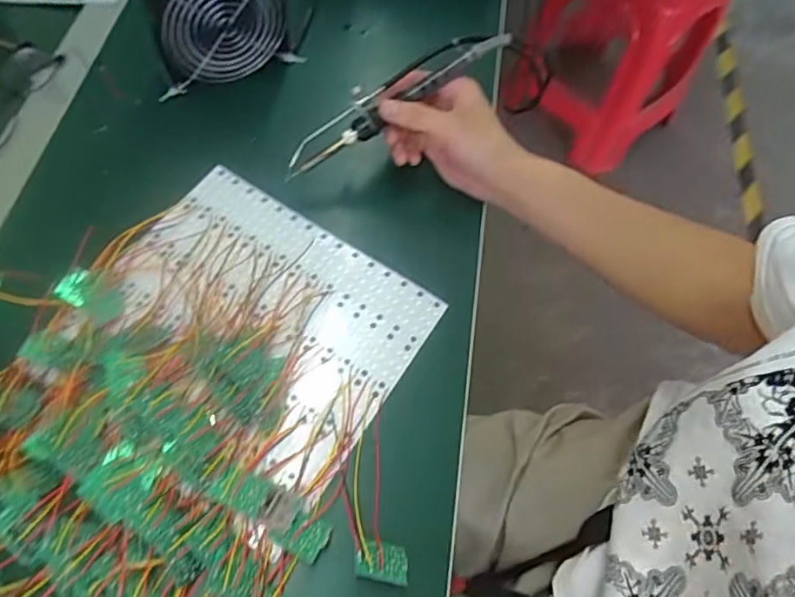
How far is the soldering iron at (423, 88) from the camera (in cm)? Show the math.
Opposite edges: (287, 178), (499, 34)
Real span parallel to the image plane ≈ 21.6 cm
Span in pixels = √((499 - 287)² + (178 - 34)²) = 256 px
Focal length ≈ 570 px
Depth = focal length · real span / span in pixels = 570 · 21.6 / 256 = 48.1 cm
